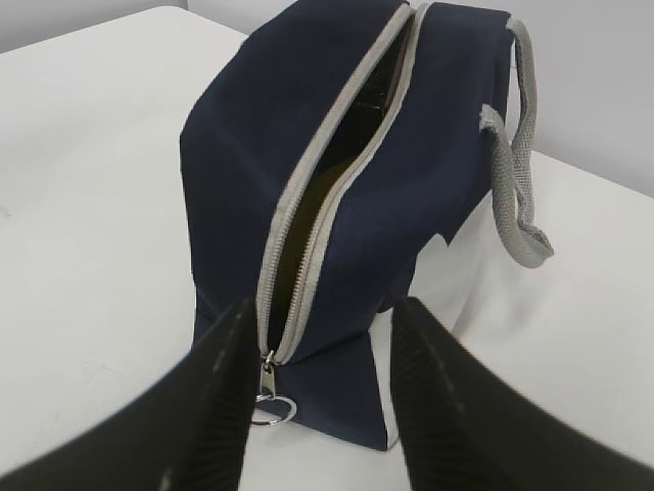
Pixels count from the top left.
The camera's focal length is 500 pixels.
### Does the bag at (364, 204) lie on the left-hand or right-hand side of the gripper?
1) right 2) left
1

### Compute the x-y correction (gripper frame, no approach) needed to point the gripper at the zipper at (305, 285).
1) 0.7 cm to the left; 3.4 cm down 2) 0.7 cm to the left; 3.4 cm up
1

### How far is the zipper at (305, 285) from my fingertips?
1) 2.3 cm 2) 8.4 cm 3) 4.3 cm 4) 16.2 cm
2

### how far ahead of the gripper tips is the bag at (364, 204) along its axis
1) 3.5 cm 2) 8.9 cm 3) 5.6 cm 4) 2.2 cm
2

